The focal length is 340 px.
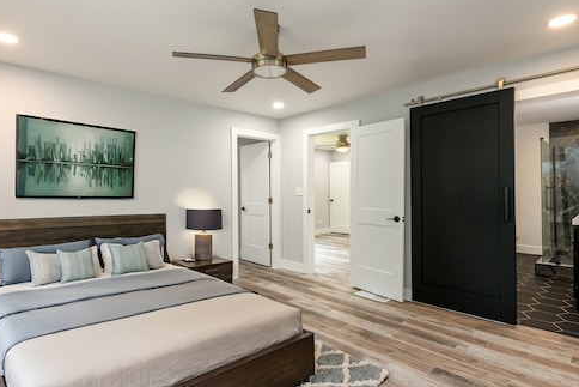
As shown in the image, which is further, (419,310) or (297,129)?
(297,129)

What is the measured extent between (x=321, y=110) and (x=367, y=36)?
2.42m

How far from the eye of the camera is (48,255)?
9.55 ft

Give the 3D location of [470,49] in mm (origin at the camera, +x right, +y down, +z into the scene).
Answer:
(1599, -1274, 3126)

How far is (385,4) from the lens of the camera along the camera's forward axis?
2340mm

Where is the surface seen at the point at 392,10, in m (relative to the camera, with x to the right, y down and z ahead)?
(0.71, -1.27, 2.42)

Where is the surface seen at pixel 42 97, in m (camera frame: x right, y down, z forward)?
(-2.52, -0.98, 3.38)

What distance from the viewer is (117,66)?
3.30m

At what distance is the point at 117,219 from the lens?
3.86 meters

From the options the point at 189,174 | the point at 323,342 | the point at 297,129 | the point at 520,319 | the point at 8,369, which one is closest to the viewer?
the point at 8,369

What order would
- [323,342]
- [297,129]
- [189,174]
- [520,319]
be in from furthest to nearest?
[297,129], [189,174], [520,319], [323,342]

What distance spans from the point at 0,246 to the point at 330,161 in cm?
812

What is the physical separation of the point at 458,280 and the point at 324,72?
8.61 feet

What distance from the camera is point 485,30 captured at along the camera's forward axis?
9.06 ft

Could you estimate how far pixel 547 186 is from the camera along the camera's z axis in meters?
6.13

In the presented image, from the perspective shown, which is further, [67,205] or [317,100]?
[317,100]

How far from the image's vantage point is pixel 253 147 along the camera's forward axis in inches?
239

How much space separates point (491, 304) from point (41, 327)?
380 centimetres

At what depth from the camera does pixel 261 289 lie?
4573 millimetres

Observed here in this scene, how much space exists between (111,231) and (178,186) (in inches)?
40.1

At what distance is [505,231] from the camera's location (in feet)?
11.2

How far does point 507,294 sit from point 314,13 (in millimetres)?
3105

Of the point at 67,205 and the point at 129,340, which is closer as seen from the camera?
the point at 129,340
